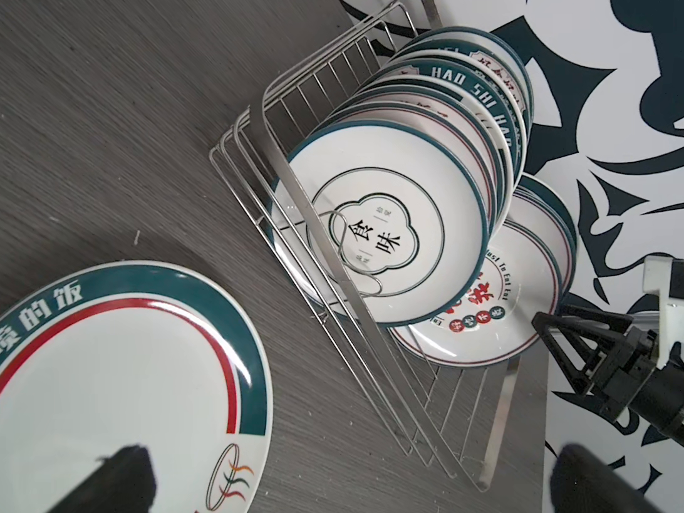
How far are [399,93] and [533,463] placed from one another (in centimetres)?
74.5

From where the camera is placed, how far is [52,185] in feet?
0.870

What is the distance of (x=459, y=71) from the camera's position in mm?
356

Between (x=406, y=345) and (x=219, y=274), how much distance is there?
10.36 inches

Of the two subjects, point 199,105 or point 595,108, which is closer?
point 199,105

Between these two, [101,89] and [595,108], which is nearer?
[101,89]

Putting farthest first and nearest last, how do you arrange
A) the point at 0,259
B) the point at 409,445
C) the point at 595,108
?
the point at 595,108 → the point at 409,445 → the point at 0,259

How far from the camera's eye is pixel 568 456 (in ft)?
0.299

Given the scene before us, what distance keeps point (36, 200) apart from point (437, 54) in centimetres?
32.7

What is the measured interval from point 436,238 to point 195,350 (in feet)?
0.663

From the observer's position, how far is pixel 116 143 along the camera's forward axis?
0.296 m

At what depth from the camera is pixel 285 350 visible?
1.286 feet

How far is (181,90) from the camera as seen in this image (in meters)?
0.338

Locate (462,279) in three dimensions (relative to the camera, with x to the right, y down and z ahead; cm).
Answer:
(10.1, 1.7, 35.0)

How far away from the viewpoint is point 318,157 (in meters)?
0.331

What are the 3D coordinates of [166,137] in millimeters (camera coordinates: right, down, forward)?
(-136, -87, 324)

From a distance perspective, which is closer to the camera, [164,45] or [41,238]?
[41,238]

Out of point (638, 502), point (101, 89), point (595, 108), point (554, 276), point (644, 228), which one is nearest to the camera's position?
point (638, 502)

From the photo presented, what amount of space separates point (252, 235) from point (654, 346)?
382 millimetres

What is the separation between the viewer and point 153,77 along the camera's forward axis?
0.321 m

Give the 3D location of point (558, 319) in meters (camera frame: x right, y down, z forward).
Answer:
(0.221, 0.058, 0.427)

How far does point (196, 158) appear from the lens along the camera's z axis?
34.2 centimetres

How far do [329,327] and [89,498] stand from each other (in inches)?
14.23
